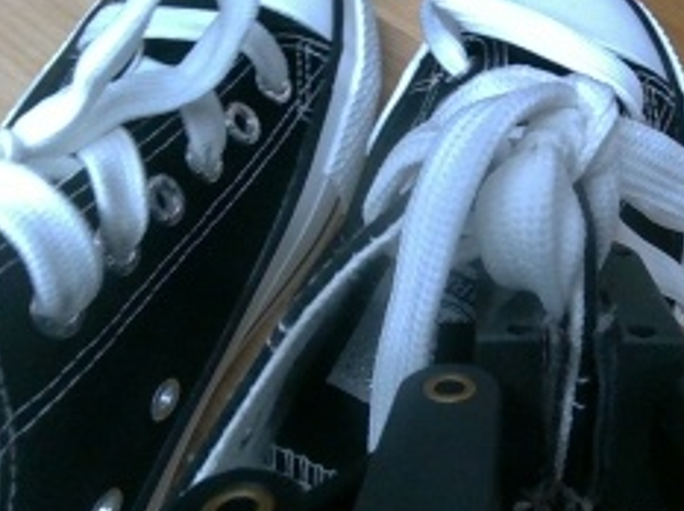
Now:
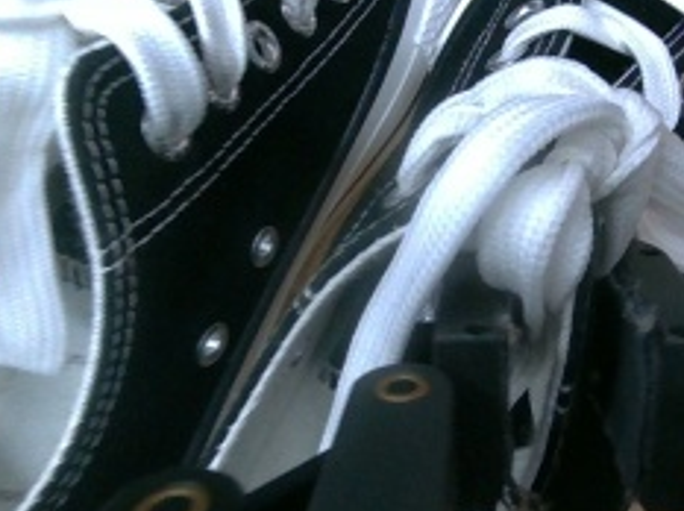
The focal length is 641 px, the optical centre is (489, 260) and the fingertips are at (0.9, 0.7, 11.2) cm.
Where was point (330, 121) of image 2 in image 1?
[237, 262]
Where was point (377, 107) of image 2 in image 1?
[287, 238]
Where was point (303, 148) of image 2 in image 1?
[208, 293]
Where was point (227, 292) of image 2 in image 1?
[121, 455]
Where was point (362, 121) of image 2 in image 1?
[271, 255]
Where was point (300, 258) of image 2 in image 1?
[205, 402]
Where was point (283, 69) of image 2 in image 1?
[187, 219]
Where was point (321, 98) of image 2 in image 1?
[227, 241]
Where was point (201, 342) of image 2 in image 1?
out of view
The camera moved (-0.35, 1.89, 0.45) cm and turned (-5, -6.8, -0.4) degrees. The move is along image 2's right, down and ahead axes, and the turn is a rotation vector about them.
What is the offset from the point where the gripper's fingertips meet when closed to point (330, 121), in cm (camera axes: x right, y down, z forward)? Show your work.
Match in image 1: (237, 262)
Lens distortion: small
Corrected for the turn = (237, 262) rotated by (5, 6.8, 0.4) degrees = (321, 205)
Shift in y = 205 − 121 = 84 px
Pixels from centre = 205 − 260 = -55 px
Depth = (focal length × move down − pixels from centre × move ahead) ÷ shift = (641 × 1.89 − (-55) × 0.45) ÷ 84 = (1211.49 − (-24.75)) ÷ 84 = 1236.24 ÷ 84 = 14.7 cm
Right of the camera = (x − centre x) × depth ÷ focal length = (330 − 489) × 14.7 ÷ 641 = -3.6 cm
Down from the camera = (y − centre y) × depth ÷ focal length = (121 − 260) × 14.7 ÷ 641 = -3.2 cm
From the fingertips = (right, down, depth) − fingertips = (-3.6, -3.2, 14.7) − (0.9, 0.7, 11.2) = (-4.5, -3.9, 3.5) cm
If I closed now, would that point be between the fingertips? no
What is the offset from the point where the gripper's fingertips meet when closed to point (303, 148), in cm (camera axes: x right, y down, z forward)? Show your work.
Match in image 1: (208, 293)
Lens distortion: small
Corrected for the turn = (208, 293) rotated by (5, 6.8, 0.4) degrees = (295, 235)
Shift in y = 235 − 148 = 87 px
Pixels from centre = 235 − 260 = -25 px
Depth = (focal length × move down − pixels from centre × move ahead) ÷ shift = (641 × 1.89 − (-25) × 0.45) ÷ 87 = (1211.49 − (-11.25)) ÷ 87 = 1222.74 ÷ 87 = 14.1 cm
Right of the camera = (x − centre x) × depth ÷ focal length = (303 − 489) × 14.1 ÷ 641 = -4.1 cm
Down from the camera = (y − centre y) × depth ÷ focal length = (148 − 260) × 14.1 ÷ 641 = -2.5 cm
From the fingertips = (right, down, depth) − fingertips = (-4.1, -2.5, 14.1) − (0.9, 0.7, 11.2) = (-5.0, -3.2, 2.9) cm
If I closed now, would that point be between the fingertips? no
